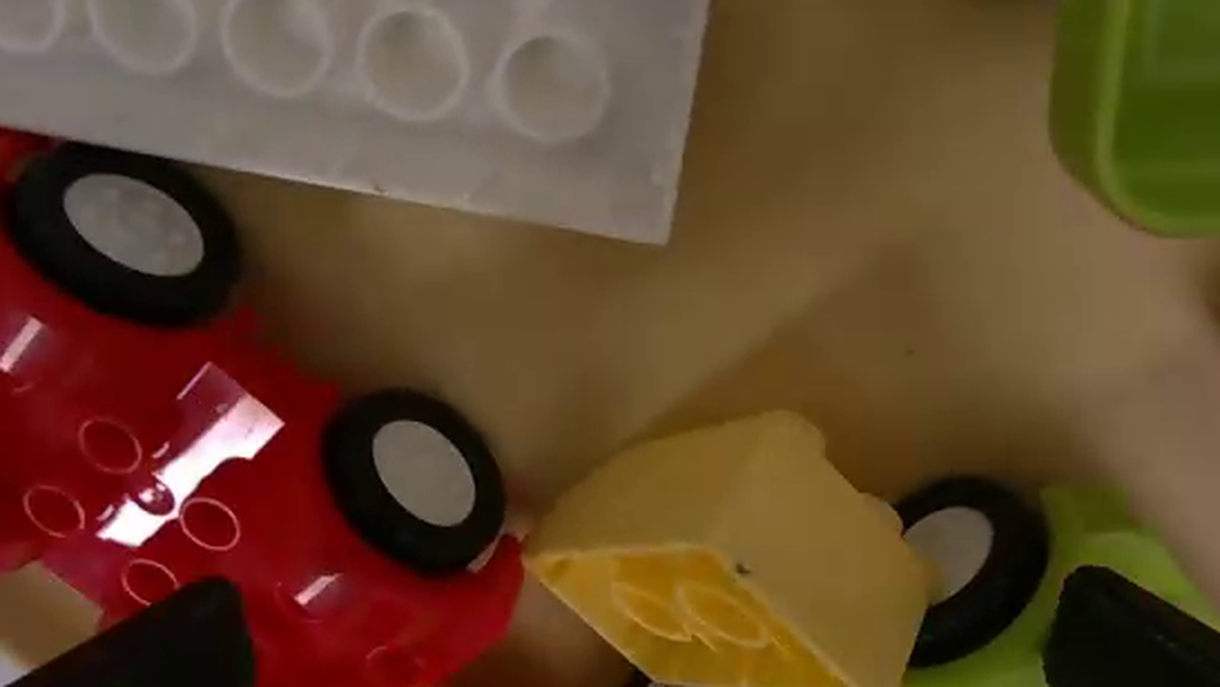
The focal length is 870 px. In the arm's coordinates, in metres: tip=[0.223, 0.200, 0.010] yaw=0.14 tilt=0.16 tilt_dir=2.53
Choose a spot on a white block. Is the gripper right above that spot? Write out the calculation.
White block: pixel (304, 39)
Going straight down, the gripper lands at: (662, 562)
Error right in the picture ≈ -0.044 m
Error up in the picture ≈ 0.060 m
Picture right, in the arm's axes = (cos(yaw), sin(yaw)) = (cos(0.14), sin(0.14)) = (0.990, 0.140)
Picture up, in the arm's axes = (-sin(yaw), cos(yaw)) = (-0.140, 0.990)
Move = error right · picture right + error up · picture up = -0.044 · (0.990, 0.140) + 0.060 · (-0.140, 0.990) = (-0.052, 0.053) m
New position = tip + move = (0.223, 0.200) + (-0.052, 0.053) = (0.171, 0.253) m
Distance to move = √((-0.052)² + 0.053²) = 0.074 m
Lined up (within 0.02 m)? 0.074 ≥ 0.02, so no
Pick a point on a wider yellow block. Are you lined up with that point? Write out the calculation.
Wider yellow block: pixel (714, 552)
Going straight down, the gripper lands at: (662, 562)
Error right in the picture ≈ 0.007 m
Error up in the picture ≈ 0.006 m
Picture right, in the arm's axes = (cos(yaw), sin(yaw)) = (cos(0.14), sin(0.14)) = (0.990, 0.140)
Picture up, in the arm's axes = (-sin(yaw), cos(yaw)) = (-0.140, 0.990)
Move = error right · picture right + error up · picture up = 0.007 · (0.990, 0.140) + 0.006 · (-0.140, 0.990) = (0.006, 0.007) m
New position = tip + move = (0.223, 0.200) + (0.006, 0.007) = (0.229, 0.207) m
Distance to move = √(0.006² + 0.007²) = 0.009 m
Lined up (within 0.02 m)? 0.009 < 0.02, so yes
